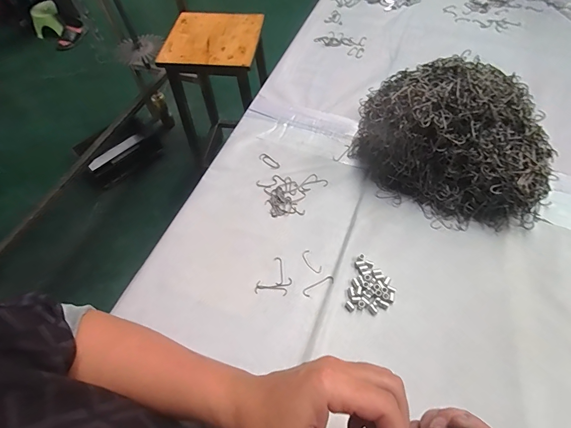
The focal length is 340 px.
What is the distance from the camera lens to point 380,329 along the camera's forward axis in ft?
1.39

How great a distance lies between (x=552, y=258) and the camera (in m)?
0.46

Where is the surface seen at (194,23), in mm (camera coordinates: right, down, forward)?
(-325, -680, 1200)

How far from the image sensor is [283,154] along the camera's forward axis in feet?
1.92

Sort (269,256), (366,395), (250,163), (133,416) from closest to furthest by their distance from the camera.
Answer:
(366,395) < (133,416) < (269,256) < (250,163)

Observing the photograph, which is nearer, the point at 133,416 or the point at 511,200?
the point at 133,416

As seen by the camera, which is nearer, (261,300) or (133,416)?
(133,416)

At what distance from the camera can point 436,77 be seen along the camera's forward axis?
0.47m

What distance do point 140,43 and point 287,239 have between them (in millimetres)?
1316

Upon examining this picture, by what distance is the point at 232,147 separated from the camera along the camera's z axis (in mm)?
598

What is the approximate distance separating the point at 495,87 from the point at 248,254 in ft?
1.31

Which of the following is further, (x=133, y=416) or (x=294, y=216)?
(x=294, y=216)

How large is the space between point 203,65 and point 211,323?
898 mm

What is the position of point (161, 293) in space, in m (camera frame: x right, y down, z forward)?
(-0.167, 0.108, 0.455)

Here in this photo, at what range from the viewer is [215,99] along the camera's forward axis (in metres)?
1.59

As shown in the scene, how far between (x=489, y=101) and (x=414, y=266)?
0.787 feet

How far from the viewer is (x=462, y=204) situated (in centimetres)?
49.0

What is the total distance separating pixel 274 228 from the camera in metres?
0.50

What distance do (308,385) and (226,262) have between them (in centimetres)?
28.1

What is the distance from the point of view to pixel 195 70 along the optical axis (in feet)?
3.64

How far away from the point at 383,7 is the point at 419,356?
83.7cm

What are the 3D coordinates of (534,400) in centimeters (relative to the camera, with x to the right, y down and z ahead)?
(27.6, 20.6, 37.3)

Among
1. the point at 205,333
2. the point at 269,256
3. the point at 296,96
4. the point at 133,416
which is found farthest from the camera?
the point at 296,96
